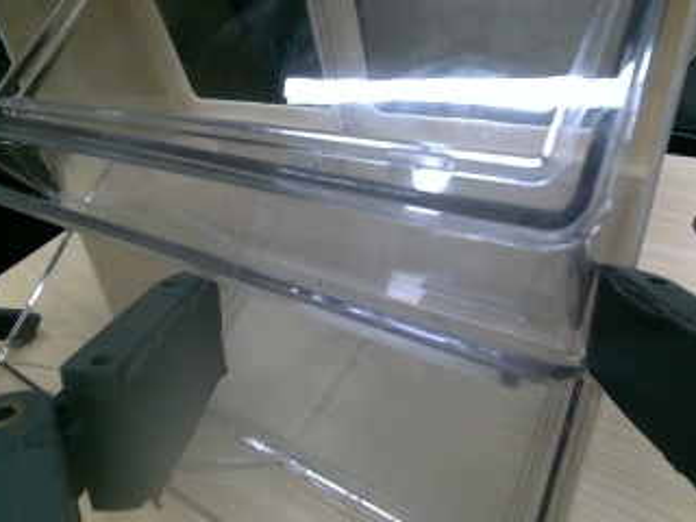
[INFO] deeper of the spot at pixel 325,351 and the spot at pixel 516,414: The spot at pixel 325,351.
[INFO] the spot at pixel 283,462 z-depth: 25 centimeters.
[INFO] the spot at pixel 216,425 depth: 28 centimeters.
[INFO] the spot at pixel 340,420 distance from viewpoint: 26 centimeters.
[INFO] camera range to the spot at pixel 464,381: 26 centimeters.
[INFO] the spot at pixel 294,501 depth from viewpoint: 24 centimeters.
